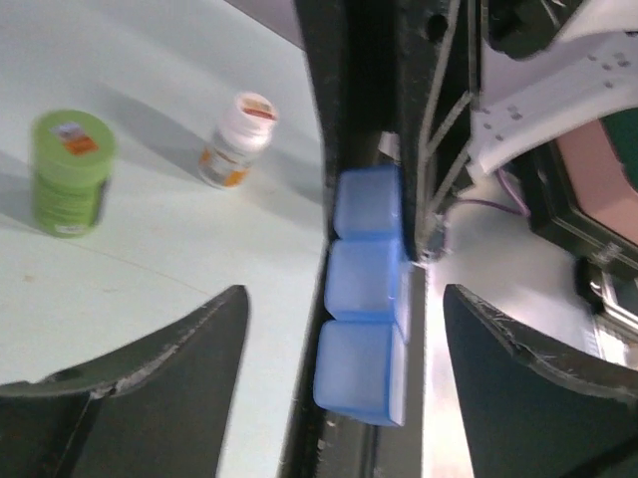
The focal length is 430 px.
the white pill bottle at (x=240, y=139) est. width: 4.5 cm.
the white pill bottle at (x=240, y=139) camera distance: 39.9 cm.
